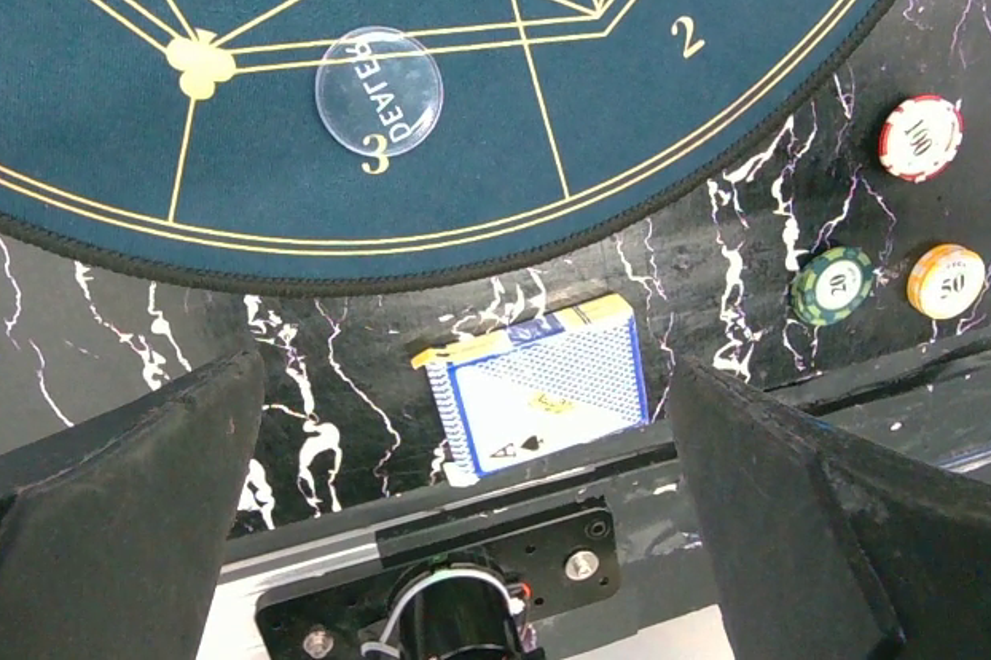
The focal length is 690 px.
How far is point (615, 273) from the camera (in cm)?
33.5
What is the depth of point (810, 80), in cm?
31.5
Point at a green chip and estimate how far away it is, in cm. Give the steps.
Pixel: (835, 281)
Edges: (799, 318), (864, 254)
Span in pixels = √((864 − 799)² + (318 − 254)²) = 91 px
Physical span ≈ 4.5 cm
Distance from the camera = focal length × physical span / span in pixels = 690 × 4.5 / 91 = 34.1 cm
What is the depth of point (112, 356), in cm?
29.6
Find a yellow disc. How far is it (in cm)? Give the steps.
Pixel: (943, 281)
Edges: (929, 317), (964, 247)
Span in pixels = √((964 − 929)² + (317 − 247)²) = 78 px
Physical span ≈ 4.1 cm
Distance from the camera = focal length × physical span / span in pixels = 690 × 4.1 / 78 = 36.3 cm
